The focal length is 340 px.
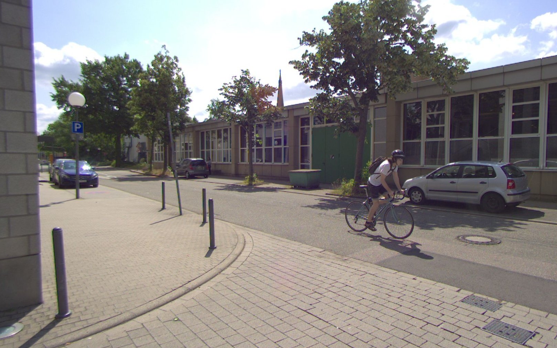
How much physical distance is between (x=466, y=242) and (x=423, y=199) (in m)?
6.00

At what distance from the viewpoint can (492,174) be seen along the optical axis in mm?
9811

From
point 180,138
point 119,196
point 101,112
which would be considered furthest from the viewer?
point 101,112

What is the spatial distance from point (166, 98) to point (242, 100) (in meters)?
13.8

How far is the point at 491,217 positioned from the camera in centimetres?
893

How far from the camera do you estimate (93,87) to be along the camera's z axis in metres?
53.3

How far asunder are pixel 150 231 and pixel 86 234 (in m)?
1.13

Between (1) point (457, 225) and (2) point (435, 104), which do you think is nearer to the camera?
(1) point (457, 225)

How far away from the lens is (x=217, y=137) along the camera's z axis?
32368 millimetres

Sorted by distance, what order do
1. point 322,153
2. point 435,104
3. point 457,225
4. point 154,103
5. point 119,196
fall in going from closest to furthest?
point 457,225
point 119,196
point 435,104
point 322,153
point 154,103

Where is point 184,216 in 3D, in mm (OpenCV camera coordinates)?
(-2496, 1084, 9086)

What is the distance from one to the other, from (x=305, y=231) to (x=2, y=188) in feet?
17.7

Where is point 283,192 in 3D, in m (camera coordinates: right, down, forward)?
(0.23, 0.79, 15.36)

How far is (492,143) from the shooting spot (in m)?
13.8

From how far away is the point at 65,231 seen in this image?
682 centimetres

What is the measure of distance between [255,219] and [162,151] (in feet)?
86.8

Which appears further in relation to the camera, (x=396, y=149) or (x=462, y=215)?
(x=396, y=149)

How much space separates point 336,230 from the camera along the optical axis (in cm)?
743

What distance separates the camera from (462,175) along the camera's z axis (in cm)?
1046

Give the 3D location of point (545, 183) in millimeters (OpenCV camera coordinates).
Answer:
(9720, 318, 12037)

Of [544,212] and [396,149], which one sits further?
[396,149]

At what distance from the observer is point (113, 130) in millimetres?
55565

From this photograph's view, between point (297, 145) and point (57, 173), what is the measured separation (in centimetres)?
1383
